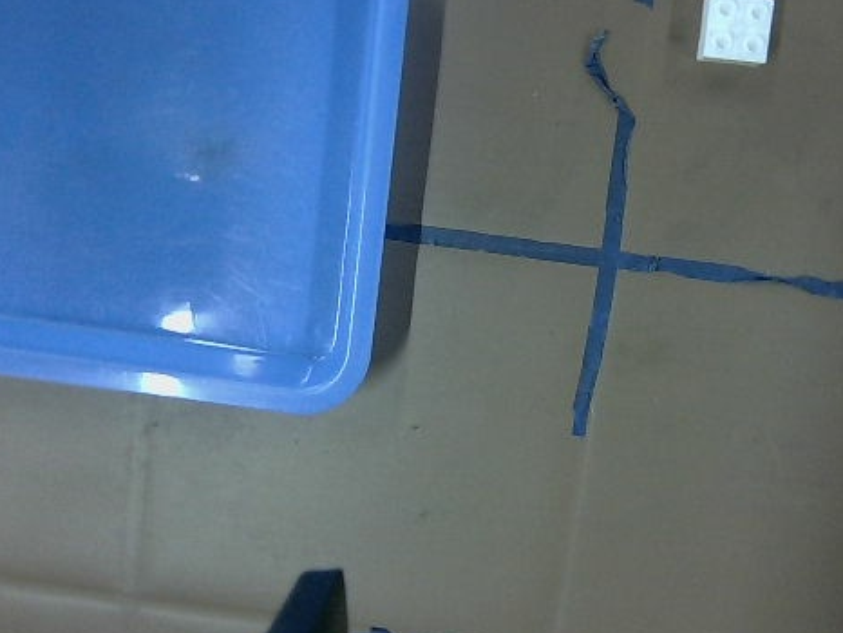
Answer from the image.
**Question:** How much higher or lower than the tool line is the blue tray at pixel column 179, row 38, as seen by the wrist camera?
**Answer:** up: 15.4 cm

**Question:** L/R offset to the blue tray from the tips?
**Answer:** left: 20.0 cm

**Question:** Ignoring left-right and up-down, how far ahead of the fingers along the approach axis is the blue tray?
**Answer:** ~30.0 cm

